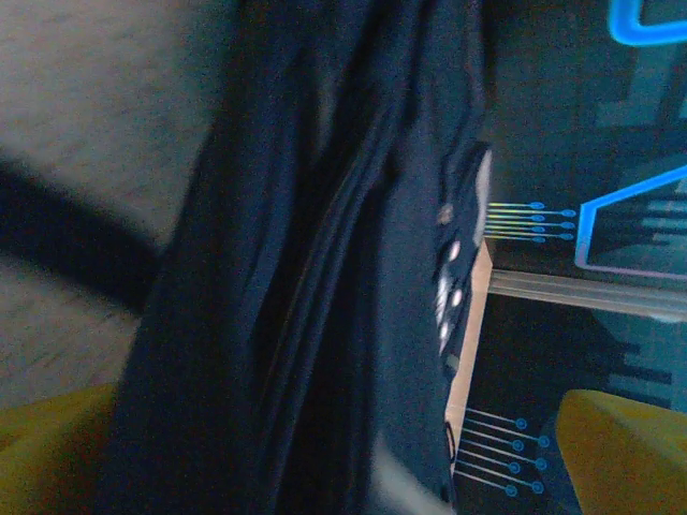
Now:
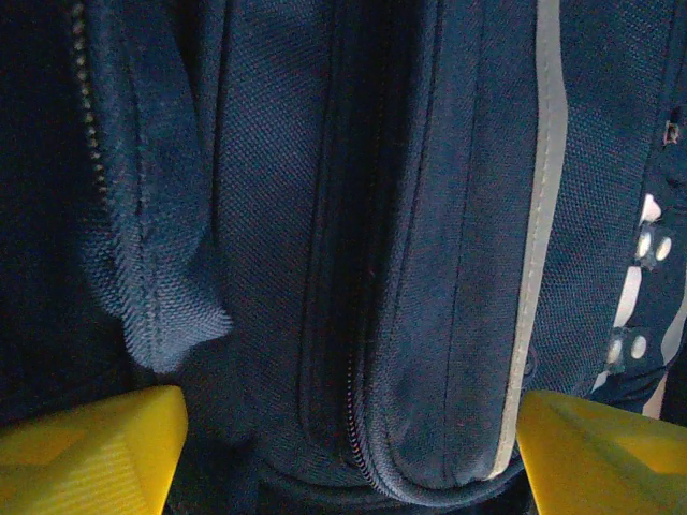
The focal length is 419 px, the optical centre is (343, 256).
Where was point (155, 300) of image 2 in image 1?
moved
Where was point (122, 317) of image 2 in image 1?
moved
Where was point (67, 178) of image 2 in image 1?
moved
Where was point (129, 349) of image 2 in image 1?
moved
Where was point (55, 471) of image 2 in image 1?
on the gripper
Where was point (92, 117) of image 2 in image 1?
moved
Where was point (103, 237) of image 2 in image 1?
moved
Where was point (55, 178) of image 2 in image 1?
moved
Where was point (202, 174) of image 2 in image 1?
moved
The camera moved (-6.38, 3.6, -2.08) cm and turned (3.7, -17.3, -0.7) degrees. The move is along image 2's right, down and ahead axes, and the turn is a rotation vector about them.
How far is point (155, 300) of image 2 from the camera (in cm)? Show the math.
Same point in image 1: it moved, so can't triangulate
Depth by eye ≈ 8.1 cm
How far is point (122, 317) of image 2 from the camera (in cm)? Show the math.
Same point in image 1: it moved, so can't triangulate
Depth by eye ≈ 8.0 cm
